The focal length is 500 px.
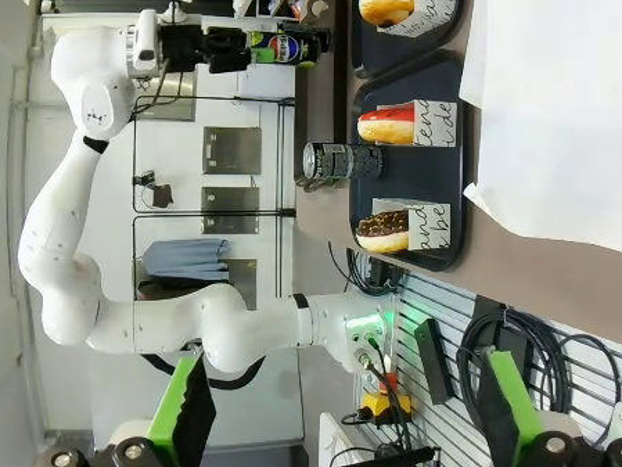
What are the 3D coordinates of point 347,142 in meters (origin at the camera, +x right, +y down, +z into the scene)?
(0.063, -0.162, 0.879)

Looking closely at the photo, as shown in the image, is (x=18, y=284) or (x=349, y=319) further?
(x=18, y=284)

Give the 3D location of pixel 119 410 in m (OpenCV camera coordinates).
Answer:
(-1.639, 1.512, 3.895)

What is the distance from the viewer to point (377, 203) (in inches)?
28.66

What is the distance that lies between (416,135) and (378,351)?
61.3cm

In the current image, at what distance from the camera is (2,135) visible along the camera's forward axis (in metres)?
3.28

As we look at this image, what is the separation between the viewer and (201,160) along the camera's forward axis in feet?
13.58

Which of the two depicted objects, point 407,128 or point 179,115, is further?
point 179,115

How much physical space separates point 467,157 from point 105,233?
12.879 feet

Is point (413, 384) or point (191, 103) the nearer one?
point (413, 384)

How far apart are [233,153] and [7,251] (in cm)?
204.4

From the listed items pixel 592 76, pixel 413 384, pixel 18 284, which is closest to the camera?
pixel 592 76

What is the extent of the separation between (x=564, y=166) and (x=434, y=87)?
26.9 centimetres

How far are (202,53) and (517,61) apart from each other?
48.6 centimetres

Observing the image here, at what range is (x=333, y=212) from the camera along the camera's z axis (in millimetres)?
953

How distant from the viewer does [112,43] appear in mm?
685

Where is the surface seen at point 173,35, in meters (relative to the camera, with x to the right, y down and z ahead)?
(-0.206, -0.293, 0.688)

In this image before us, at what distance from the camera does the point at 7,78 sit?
3.30m

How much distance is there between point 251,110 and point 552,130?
4.00m

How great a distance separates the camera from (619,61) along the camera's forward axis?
295mm

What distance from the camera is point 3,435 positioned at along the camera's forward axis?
2.90 m

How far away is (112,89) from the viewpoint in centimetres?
70.1

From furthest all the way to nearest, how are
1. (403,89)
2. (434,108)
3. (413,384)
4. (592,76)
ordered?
1. (413,384)
2. (403,89)
3. (434,108)
4. (592,76)
